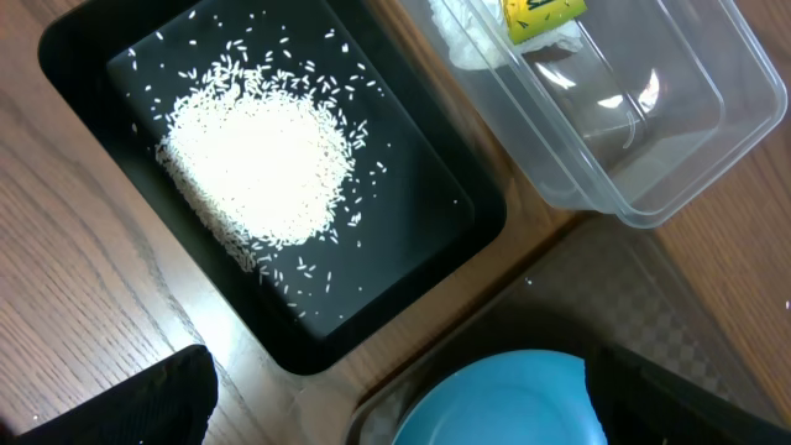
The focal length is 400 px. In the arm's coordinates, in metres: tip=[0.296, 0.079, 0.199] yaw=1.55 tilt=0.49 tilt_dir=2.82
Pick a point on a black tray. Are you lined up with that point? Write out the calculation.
Black tray: at (435, 215)
Going straight down, the gripper lands at: (355, 271)
Gap right in the picture ~ 0.060 m
Gap up in the picture ~ 0.042 m
Picture right, in the arm's axes = (cos(yaw), sin(yaw)) = (cos(1.55), sin(1.55)) = (0.021, 1.000)
Picture up, in the arm's axes = (-sin(yaw), cos(yaw)) = (-1.000, 0.021)
Move = gap right * picture right + gap up * picture up = 0.060 * (0.021, 1.000) + 0.042 * (-1.000, 0.021) = (-0.041, 0.061) m
Target = tip + move = (0.296, 0.079) + (-0.041, 0.061) = (0.255, 0.140) m
Distance to move = sqrt((-0.041)**2 + 0.061**2) = 0.073 m
Lined up (within 0.02 m)? 0.073 >= 0.02, so no
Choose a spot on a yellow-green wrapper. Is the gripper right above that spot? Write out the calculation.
Yellow-green wrapper: at (532, 25)
Going straight down, the gripper lands at: (355, 271)
Gap right in the picture ~ 0.116 m
Gap up in the picture ~ 0.173 m
Picture right, in the arm's axes = (cos(yaw), sin(yaw)) = (cos(1.55), sin(1.55)) = (0.021, 1.000)
Picture up, in the arm's axes = (-sin(yaw), cos(yaw)) = (-1.000, 0.021)
Move = gap right * picture right + gap up * picture up = 0.116 * (0.021, 1.000) + 0.173 * (-1.000, 0.021) = (-0.171, 0.120) m
Target = tip + move = (0.296, 0.079) + (-0.171, 0.120) = (0.125, 0.199) m
Distance to move = sqrt((-0.171)**2 + 0.120**2) = 0.209 m
Lined up (within 0.02 m)? 0.209 >= 0.02, so no
